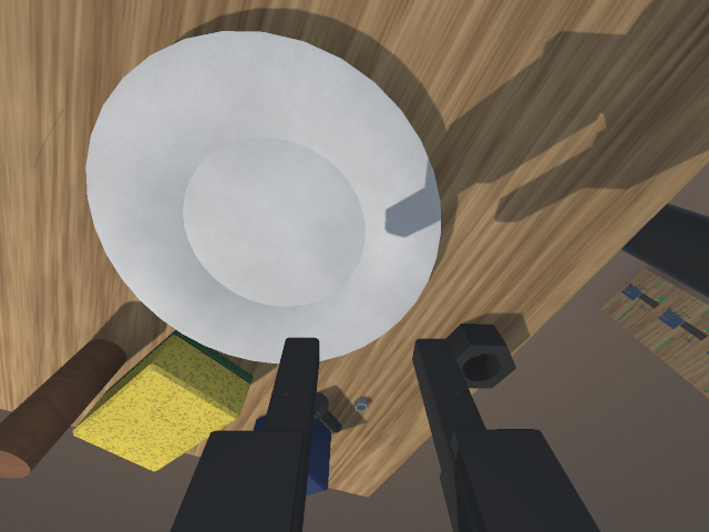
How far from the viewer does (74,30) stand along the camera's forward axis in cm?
12.3

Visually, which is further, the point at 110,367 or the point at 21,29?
the point at 110,367

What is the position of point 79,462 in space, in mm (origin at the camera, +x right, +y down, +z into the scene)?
(-1648, 1177, 1788)

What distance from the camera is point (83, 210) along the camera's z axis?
160 millimetres

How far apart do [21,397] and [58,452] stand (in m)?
2.32

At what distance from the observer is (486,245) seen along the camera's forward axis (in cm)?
17.1

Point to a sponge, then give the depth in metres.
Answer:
(166, 403), 0.184 metres

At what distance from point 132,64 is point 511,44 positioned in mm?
162

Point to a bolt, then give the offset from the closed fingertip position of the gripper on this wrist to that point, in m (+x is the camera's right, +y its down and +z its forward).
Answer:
(324,413), offset (-0.027, 0.075, 0.101)

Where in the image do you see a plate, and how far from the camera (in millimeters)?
(263, 195), 152 millimeters

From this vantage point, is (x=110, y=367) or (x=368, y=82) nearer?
(x=368, y=82)

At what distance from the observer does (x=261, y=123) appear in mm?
134

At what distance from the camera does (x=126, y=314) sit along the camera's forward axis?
0.19 m

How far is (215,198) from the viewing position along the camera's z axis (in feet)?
0.50

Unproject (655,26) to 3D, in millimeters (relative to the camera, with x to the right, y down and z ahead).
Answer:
(124, -99, 123)

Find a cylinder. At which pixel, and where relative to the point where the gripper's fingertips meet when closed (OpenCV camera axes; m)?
(55, 407), offset (-0.169, 0.044, 0.046)

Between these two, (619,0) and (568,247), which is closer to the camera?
(619,0)

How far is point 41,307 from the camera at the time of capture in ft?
0.62

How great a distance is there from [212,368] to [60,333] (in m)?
0.11

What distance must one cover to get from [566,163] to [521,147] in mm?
26

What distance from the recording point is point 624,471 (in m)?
1.88

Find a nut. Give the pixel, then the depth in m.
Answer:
(483, 365), 0.205 m
